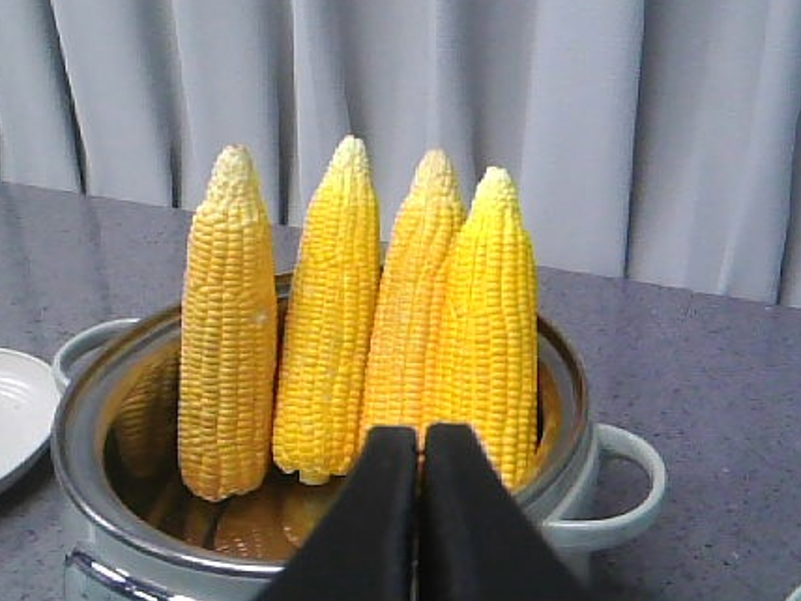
Q: Give the fingertip-relative position of the pot, gripper frame.
A: Left 9.4 cm, down 16.1 cm, forward 17.0 cm.
